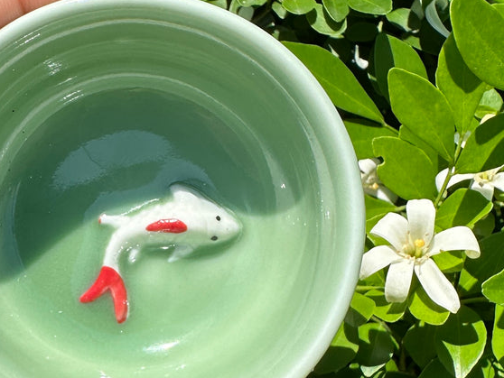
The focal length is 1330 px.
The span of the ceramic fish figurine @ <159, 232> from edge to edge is 0.9 centimeters.
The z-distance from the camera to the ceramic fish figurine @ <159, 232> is 18.6 centimeters.
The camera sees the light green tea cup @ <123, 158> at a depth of 19.2 centimeters.
